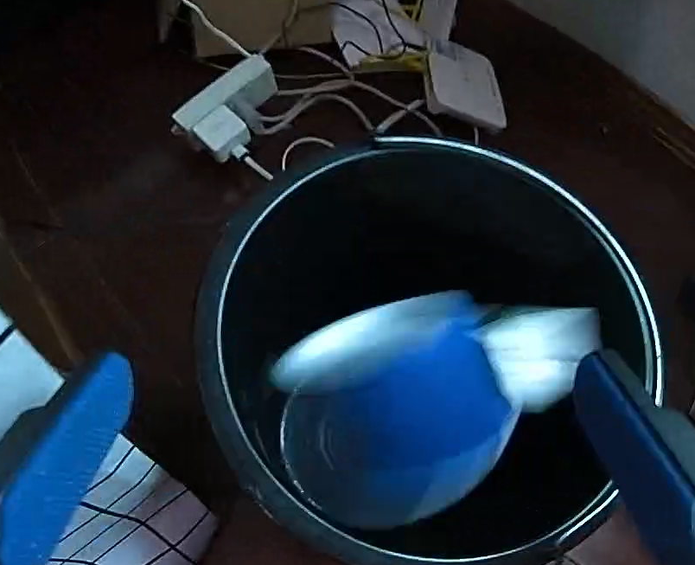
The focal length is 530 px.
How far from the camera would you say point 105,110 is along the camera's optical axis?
2.035 ft

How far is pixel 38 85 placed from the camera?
63.4 centimetres

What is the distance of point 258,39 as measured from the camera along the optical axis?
64.9 cm

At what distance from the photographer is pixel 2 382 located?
111 mm

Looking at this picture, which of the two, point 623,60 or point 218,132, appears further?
point 623,60

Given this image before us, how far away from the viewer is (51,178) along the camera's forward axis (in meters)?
0.559

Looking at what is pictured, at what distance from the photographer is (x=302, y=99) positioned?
25.28 inches

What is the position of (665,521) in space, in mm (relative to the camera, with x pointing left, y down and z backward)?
(-54, 44, -73)

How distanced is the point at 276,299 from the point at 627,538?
1.349ft

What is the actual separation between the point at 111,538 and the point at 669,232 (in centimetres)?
69.6

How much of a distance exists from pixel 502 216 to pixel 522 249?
0.092 feet

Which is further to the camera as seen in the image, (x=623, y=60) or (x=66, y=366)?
(x=623, y=60)

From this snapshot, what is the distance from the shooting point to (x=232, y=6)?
60.3cm

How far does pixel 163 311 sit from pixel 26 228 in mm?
205

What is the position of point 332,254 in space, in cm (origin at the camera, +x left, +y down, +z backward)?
(1.0, -1.9, -36.3)

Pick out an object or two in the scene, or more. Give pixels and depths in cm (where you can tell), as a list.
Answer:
- white router (463,87): 63.9 cm
- white carton (544,348)
- cardboard box (260,0): 61.4 cm
- black round trash bin (225,269): 25.1 cm
- power strip (225,110): 55.9 cm

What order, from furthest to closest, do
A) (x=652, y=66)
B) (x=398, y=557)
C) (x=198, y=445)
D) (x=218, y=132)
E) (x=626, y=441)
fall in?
(x=652, y=66) > (x=218, y=132) > (x=198, y=445) > (x=398, y=557) > (x=626, y=441)

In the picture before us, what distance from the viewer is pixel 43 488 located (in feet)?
0.258
